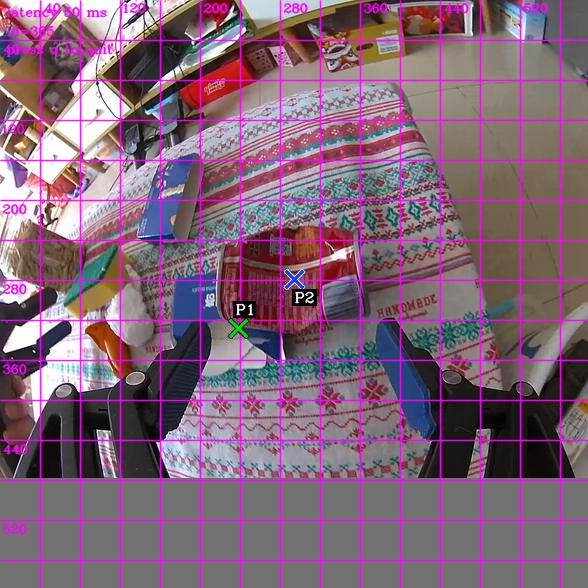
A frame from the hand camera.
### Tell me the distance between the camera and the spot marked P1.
0.178m

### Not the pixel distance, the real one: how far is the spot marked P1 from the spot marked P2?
0.057m

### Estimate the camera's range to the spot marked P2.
0.155m

